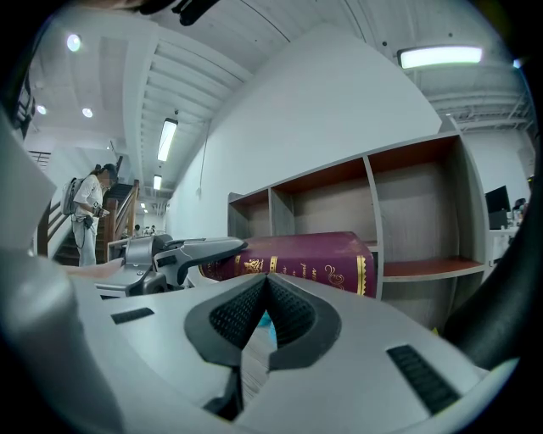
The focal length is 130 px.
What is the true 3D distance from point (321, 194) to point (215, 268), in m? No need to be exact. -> 0.41 m
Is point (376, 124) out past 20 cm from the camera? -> Yes
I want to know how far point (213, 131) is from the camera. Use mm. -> 1489 mm
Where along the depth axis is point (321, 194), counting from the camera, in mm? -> 445 mm
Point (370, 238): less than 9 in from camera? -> No
